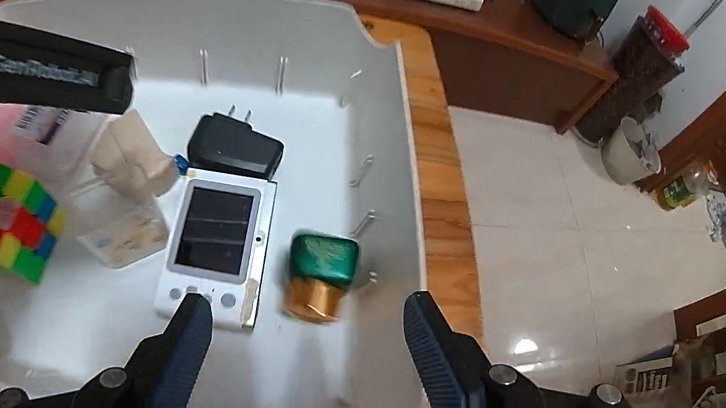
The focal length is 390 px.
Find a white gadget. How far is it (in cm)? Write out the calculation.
Location: (218, 242)
Edges: (169, 240), (265, 257)
Apparent size = sqrt((265 - 169)^2 + (257 - 240)^2) = 97 px
Real size ≈ 5.4 cm
Depth = focal length * real size / apparent size = 390 * 5.4 / 97 = 21.7 cm
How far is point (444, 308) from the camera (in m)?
0.23
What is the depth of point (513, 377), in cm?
7.1
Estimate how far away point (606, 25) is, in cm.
101.7
